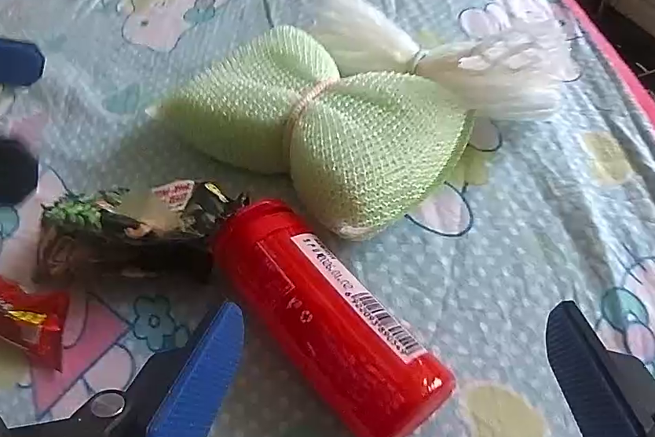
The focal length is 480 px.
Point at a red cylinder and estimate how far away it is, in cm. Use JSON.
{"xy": [361, 361], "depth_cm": 12.8}
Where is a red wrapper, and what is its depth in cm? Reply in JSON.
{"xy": [21, 318], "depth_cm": 13.1}
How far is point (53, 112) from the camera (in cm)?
22.1
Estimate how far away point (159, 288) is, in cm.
16.3
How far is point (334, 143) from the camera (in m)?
0.17
